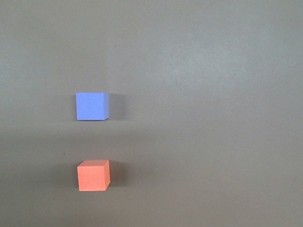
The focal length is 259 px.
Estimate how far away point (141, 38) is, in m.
0.597
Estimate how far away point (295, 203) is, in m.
0.677
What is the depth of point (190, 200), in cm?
67.2
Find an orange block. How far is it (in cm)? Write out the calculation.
Pixel: (93, 176)
Opposite edges: (93, 160), (93, 191)
Size in the image = 191 - 160 = 31 px
True size ≈ 7.5 cm
Depth = focal length * true size / size in the image = 259 * 7.5 / 31 = 62.7 cm
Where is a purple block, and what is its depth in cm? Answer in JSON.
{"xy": [90, 107], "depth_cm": 56.6}
